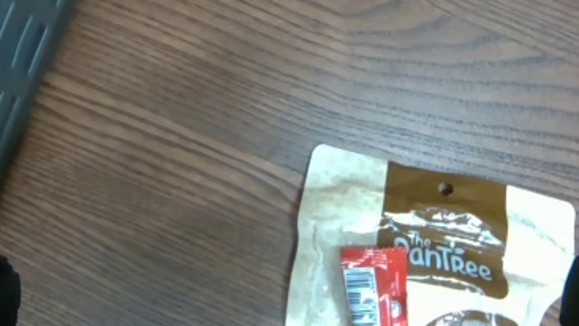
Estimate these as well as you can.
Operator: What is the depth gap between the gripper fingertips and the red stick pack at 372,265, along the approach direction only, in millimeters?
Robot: Looks like 127 millimeters.
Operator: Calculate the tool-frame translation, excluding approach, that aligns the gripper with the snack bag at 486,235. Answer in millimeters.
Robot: To center the snack bag at 486,235 on the tool axis, the gripper moves 111 millimeters to the right and 114 millimeters down.
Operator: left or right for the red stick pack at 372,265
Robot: Right for the red stick pack at 372,265.
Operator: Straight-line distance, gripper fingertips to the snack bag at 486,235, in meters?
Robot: 0.216 meters.
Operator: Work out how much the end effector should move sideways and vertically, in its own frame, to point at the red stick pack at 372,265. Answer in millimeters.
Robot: It's 46 millimeters to the right and 116 millimeters down in the gripper's frame.
